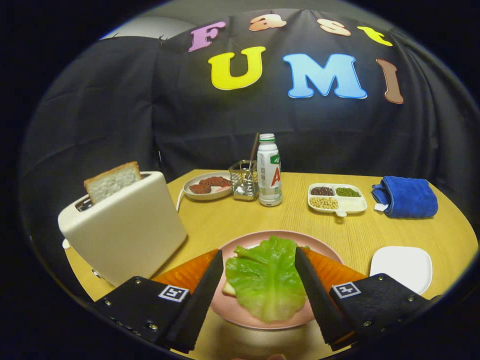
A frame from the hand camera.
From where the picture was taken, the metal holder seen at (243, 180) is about 45 cm away.
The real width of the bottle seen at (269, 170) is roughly 6 cm.
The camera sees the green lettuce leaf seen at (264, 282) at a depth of 17 cm.
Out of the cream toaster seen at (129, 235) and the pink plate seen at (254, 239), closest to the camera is the cream toaster.
